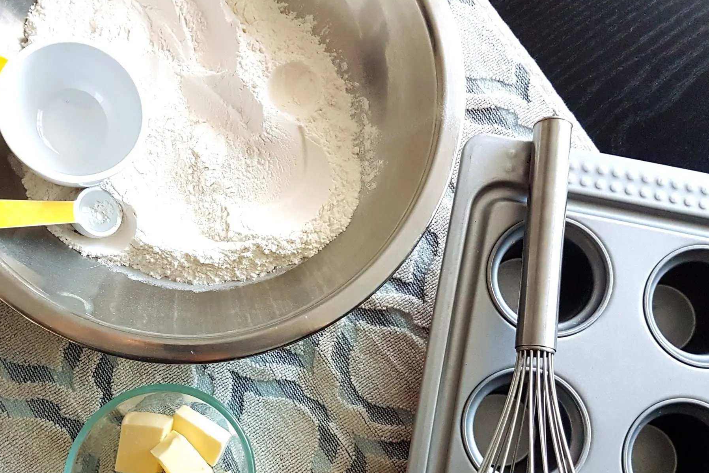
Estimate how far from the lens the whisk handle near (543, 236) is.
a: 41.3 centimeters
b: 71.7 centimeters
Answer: a
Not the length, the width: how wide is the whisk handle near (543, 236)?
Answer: 1.6 centimeters.
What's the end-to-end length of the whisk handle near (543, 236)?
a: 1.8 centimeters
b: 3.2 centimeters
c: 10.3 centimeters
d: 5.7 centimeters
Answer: c
